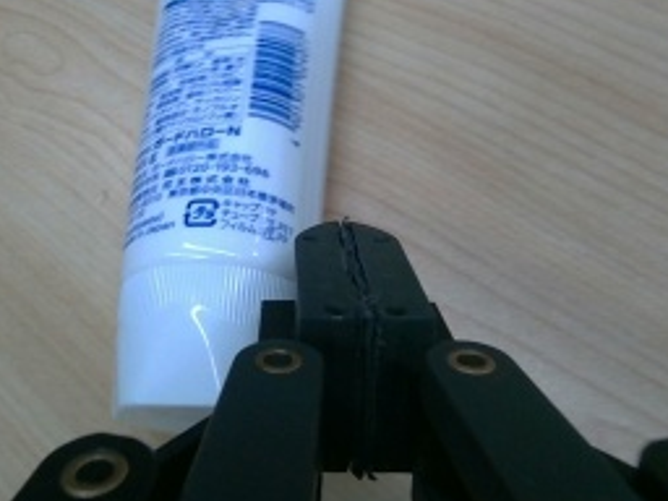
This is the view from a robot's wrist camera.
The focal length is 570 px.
Quick one: the spot at pixel (215, 374) or the spot at pixel (350, 413), which is farther out from the camera?
A. the spot at pixel (215, 374) B. the spot at pixel (350, 413)
-> A
Quick one: the spot at pixel (50, 337) or the spot at pixel (384, 379), which is farther out from the camera?
A. the spot at pixel (50, 337) B. the spot at pixel (384, 379)
-> A
Quick one: the spot at pixel (126, 280) or the spot at pixel (387, 197), which is farther out from the camera?
A. the spot at pixel (126, 280) B. the spot at pixel (387, 197)
-> B
how far apart the spot at pixel (50, 337) and the spot at pixel (126, 280)
A. 0.118 m B. 0.032 m C. 0.077 m D. 0.050 m
-> B
Using depth, how far is the spot at pixel (155, 139) from the spot at pixel (215, 374)?
A. 0.060 m B. 0.103 m
-> A
At what distance from the camera does the spot at pixel (155, 139) appear?
A. 0.129 m B. 0.062 m
-> A
